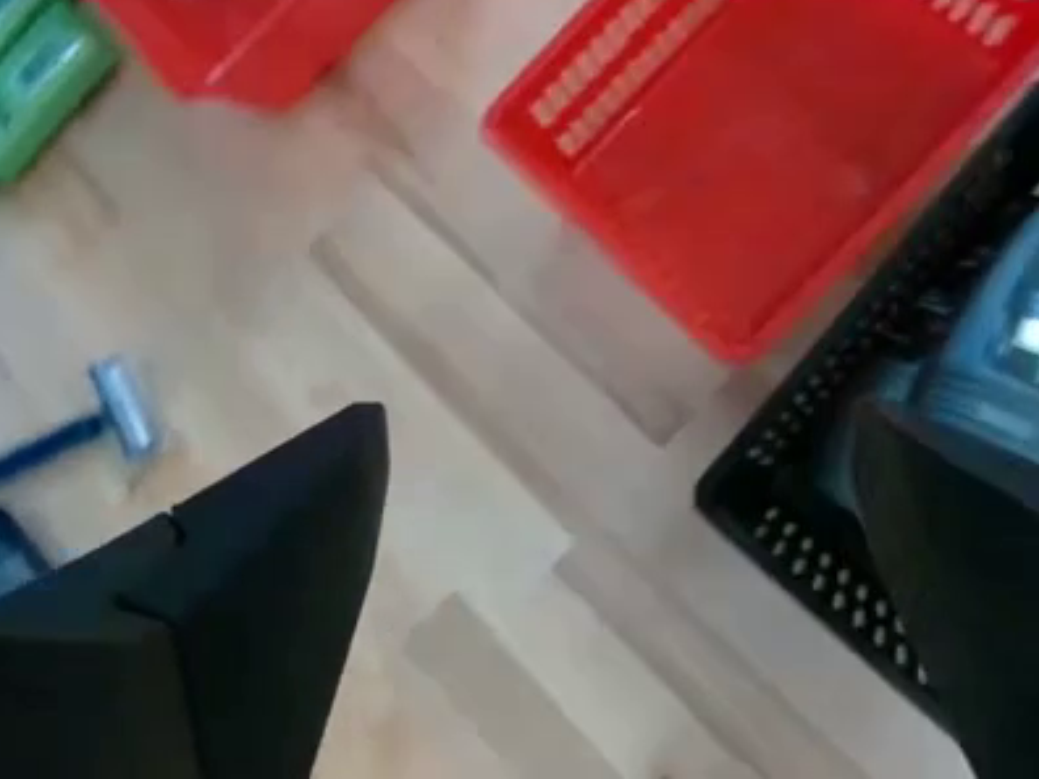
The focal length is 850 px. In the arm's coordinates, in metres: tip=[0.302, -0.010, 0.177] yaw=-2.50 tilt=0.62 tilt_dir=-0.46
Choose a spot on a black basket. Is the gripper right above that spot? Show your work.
Black basket: pixel (793, 486)
Where the gripper would land: (745, 453)
Gap right in the picture ~ 0.010 m
Gap up in the picture ~ -0.010 m
Picture right, in the arm's axes = (cos(yaw), sin(yaw)) = (cos(-2.50), sin(-2.50)) = (-0.801, -0.598)
Picture up, in the arm's axes = (-sin(yaw), cos(yaw)) = (0.598, -0.801)
Move = gap right * picture right + gap up * picture up = 0.010 * (-0.801, -0.598) + (-0.010) * (0.598, -0.801) = (-0.014, 0.002) m
New position = tip + move = (0.302, -0.010) + (-0.014, 0.002) = (0.288, -0.008) m
Length of the move = sqrt((-0.014)**2 + 0.002**2) = 0.014 m
Lined up (within 0.02 m)? 0.014 < 0.02, so yes
